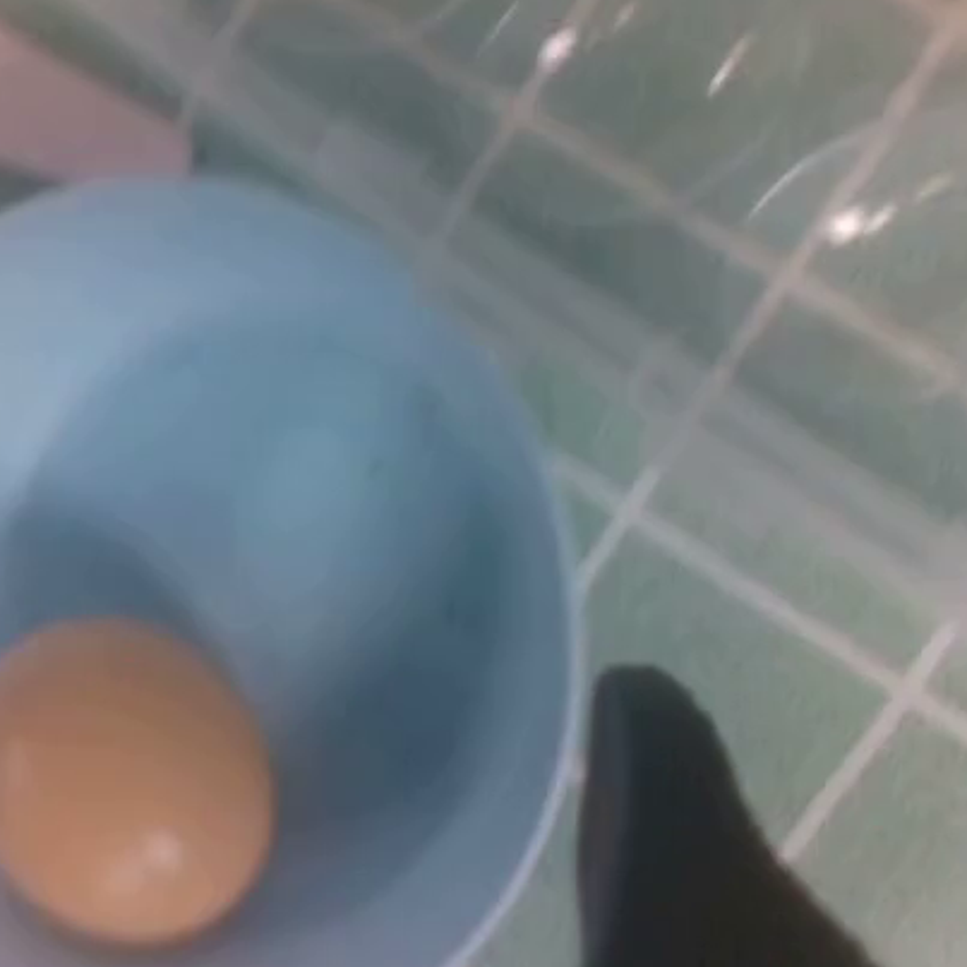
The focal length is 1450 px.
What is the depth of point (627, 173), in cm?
22.6
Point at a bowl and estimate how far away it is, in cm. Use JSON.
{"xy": [171, 406], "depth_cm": 25.3}
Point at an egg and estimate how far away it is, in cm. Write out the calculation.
Location: (118, 761)
Edge pixels: (118, 620), (118, 944)
Size in the image = 944 - 620 = 324 px
Real size ≈ 4.9 cm
Depth = focal length × real size / size in the image = 1450 × 4.9 / 324 = 21.9 cm
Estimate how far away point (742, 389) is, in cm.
22.4
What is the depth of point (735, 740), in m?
0.231
